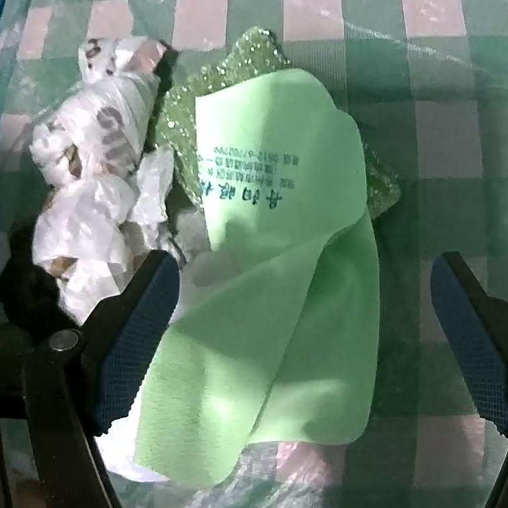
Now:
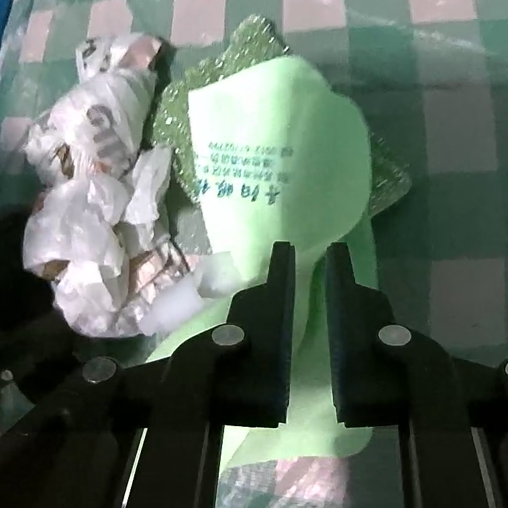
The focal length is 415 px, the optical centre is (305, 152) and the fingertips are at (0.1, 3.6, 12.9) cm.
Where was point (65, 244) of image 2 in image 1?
[72, 242]
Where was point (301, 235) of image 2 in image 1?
[300, 238]
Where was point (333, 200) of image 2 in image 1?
[330, 205]
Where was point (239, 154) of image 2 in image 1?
[242, 158]
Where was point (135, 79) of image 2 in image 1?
[142, 83]
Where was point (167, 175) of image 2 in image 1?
[171, 177]
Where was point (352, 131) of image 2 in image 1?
[350, 141]
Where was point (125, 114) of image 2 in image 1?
[133, 117]
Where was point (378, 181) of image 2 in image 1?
[371, 190]
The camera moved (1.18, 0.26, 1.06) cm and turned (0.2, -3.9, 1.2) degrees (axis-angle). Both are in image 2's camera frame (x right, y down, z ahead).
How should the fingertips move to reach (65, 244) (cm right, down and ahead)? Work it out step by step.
In image 1: (72, 242)
Lens distortion: too large to triangulate
Depth ≈ 13.8 cm
Right of the camera ≈ -9.3 cm
Down from the camera ≈ 3.6 cm
From the fingertips = (right, down, depth) - fingertips = (-9.3, 3.6, 13.8) - (0.1, 3.6, 12.9) = (-9.4, 0.0, 0.9) cm
Would closing now pinch that exact spot? no
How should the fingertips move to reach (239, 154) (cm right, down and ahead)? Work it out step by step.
In image 1: (242, 158)
Lens distortion: small
Without the rotation = (242, 158) rotated by (-0.2, 3.9, -1.2) degrees = (271, 160)
Parallax in x = 271 - 239 = 32 px
Pixels from centre = 271 - 305 = -34 px
Depth = (focal length * move right - pixels from centre * move ahead) / parallax = (415 * 1.18 - (-34) * 1.06) / 32 = (489.7 - (-36.04)) / 32 = 525.74 / 32 = 16.4 cm
Right of the camera = (x - centre x) * depth / focal length = (239 - 305) * 16.4 / 415 = -2.6 cm
Down from the camera = (y - centre y) * depth / focal length = (154 - 152) * 16.4 / 415 = 0.1 cm
From the fingertips = (right, down, depth) - fingertips = (-2.6, 0.1, 16.4) - (0.1, 3.6, 12.9) = (-2.7, -3.5, 3.5) cm
Would closing now pinch that exact spot? no
